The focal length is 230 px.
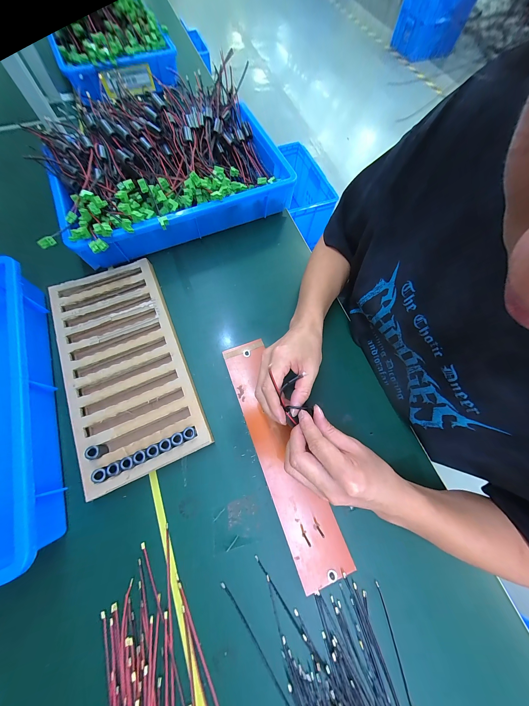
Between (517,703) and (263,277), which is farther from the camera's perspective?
(517,703)

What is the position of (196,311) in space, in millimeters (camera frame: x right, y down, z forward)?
(-124, -76, 419)

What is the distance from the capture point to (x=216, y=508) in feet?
1.051

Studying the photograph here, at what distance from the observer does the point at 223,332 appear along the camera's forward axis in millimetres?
412

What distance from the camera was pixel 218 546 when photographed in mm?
306

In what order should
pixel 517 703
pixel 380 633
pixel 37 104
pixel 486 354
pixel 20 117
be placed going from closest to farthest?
pixel 486 354, pixel 380 633, pixel 37 104, pixel 20 117, pixel 517 703

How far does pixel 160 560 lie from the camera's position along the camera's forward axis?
298mm

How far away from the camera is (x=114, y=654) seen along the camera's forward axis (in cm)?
26.5

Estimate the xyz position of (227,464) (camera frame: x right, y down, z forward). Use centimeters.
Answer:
(-5.5, 16.8, 34.1)

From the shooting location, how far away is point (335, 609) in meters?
0.283

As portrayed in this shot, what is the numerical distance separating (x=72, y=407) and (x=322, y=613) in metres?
0.431

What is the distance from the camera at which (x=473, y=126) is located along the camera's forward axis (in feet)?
0.629

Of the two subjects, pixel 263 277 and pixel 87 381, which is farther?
pixel 263 277

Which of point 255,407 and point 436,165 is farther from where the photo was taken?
point 255,407

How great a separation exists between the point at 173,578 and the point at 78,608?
0.377 feet

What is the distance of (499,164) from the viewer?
6.97 inches

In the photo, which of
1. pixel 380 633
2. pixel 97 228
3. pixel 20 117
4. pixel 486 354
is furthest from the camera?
pixel 20 117

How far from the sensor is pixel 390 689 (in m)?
0.262

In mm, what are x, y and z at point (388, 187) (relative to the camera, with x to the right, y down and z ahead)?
(145, -193, 266)

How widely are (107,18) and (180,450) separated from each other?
0.850 m

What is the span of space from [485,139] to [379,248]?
12.2 cm

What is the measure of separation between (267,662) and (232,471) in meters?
0.204

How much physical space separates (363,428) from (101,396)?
40.7 cm
